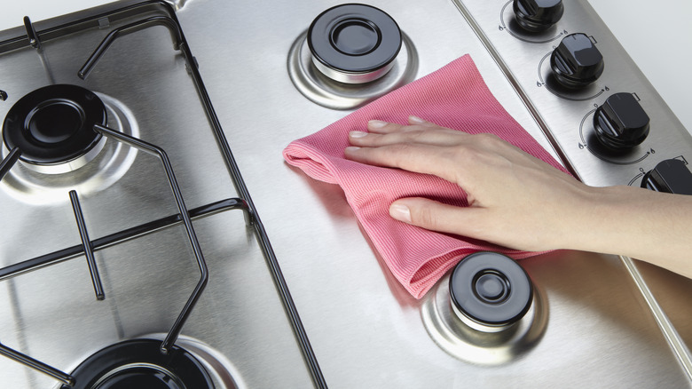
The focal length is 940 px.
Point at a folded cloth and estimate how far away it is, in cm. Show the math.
Location: (389, 186)
Opposite edges: (373, 244), (469, 58)
Size in the image = √((469 - 373)² + (244 - 58)²) = 209 px
True size ≈ 14.4 cm
Depth = focal length × true size / size in the image = 940 × 14.4 / 209 = 64.8 cm
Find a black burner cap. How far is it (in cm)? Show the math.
Location: (354, 38)
Opposite edges: (308, 36), (400, 40)
Size in the image = √((400 - 308)² + (40 - 36)²) = 92 px
True size ≈ 6.9 cm
Depth = focal length × true size / size in the image = 940 × 6.9 / 92 = 70.5 cm
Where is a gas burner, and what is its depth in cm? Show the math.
Location: (351, 57)
Opposite edges: (288, 68), (414, 47)
Size in the image = √((414 - 288)² + (68 - 47)²) = 128 px
True size ≈ 9.5 cm
Depth = focal length × true size / size in the image = 940 × 9.5 / 128 = 69.8 cm
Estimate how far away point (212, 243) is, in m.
0.635
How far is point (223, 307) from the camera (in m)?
0.616
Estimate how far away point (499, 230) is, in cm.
63.1
